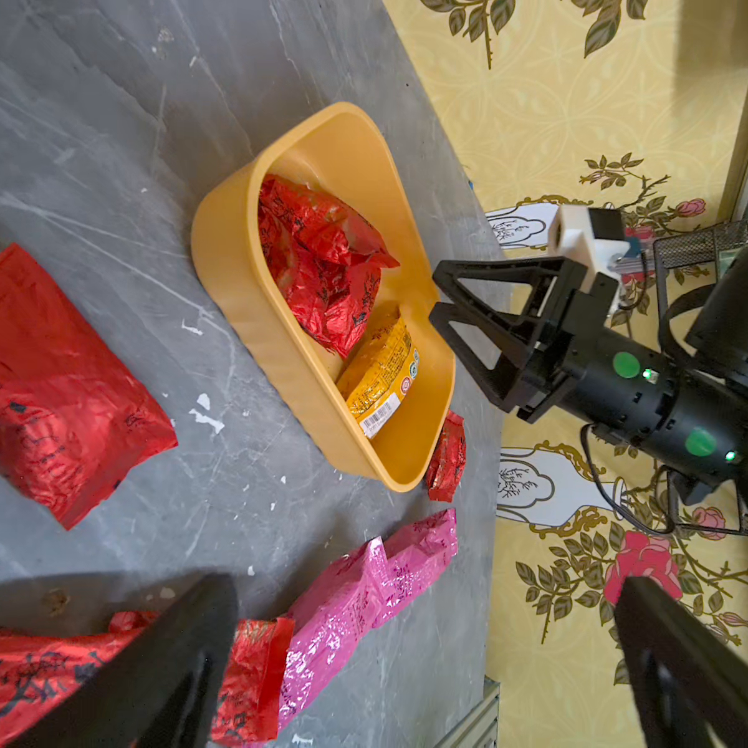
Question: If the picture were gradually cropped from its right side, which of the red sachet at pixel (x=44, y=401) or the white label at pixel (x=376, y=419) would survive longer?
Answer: the red sachet

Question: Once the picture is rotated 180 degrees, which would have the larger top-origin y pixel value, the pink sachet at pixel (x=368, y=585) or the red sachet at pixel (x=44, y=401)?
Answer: the red sachet

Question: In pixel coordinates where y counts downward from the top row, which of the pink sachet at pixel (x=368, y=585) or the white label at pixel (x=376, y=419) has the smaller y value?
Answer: the white label

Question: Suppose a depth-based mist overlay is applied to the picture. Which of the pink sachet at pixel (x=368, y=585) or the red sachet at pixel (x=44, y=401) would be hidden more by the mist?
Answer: the pink sachet

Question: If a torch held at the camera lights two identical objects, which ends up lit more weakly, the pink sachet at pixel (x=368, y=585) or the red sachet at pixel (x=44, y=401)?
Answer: the pink sachet

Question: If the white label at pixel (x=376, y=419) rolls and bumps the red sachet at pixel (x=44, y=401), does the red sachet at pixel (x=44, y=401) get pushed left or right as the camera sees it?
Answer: left

